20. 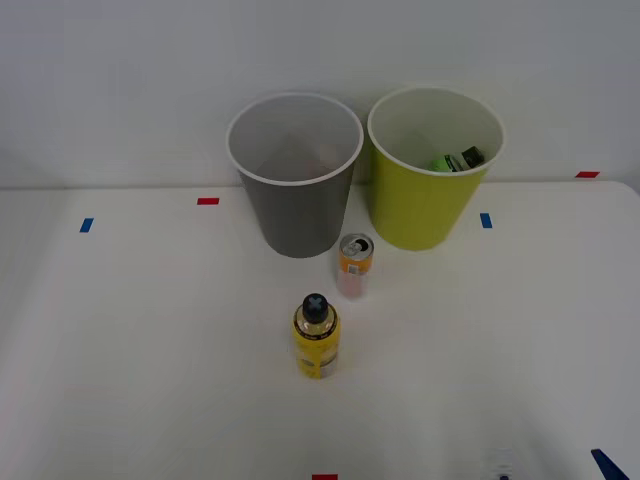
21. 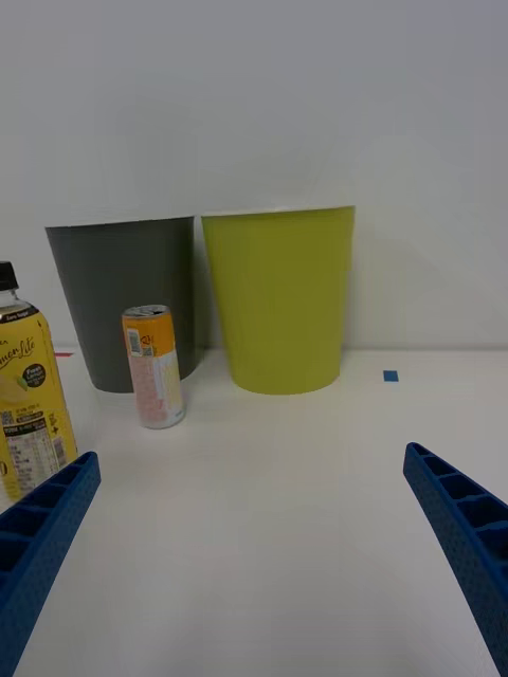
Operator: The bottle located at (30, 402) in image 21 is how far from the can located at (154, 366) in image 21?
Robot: 134 mm
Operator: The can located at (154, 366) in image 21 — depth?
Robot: 447 mm
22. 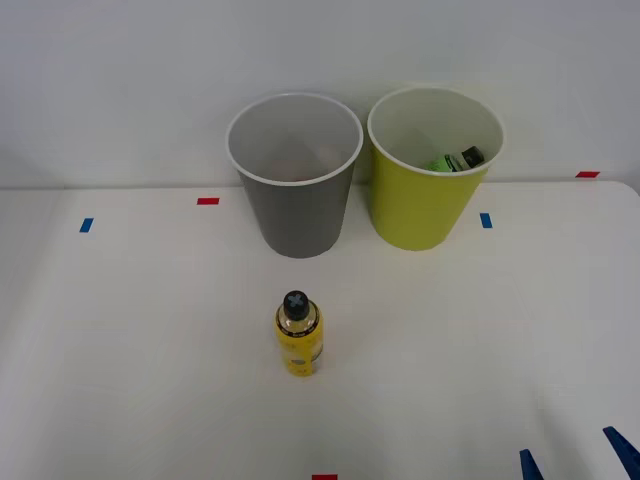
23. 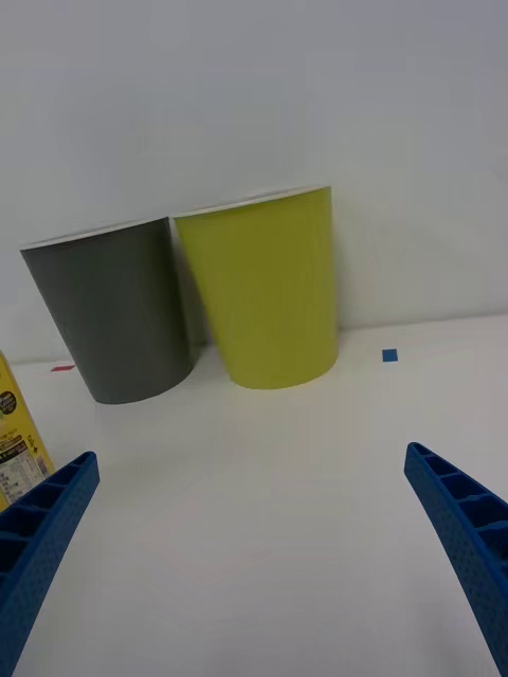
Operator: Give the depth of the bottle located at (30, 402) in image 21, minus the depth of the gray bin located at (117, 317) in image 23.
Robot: -180 mm
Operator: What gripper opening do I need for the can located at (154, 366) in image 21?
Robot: 51 mm
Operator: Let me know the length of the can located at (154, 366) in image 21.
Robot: 140 mm
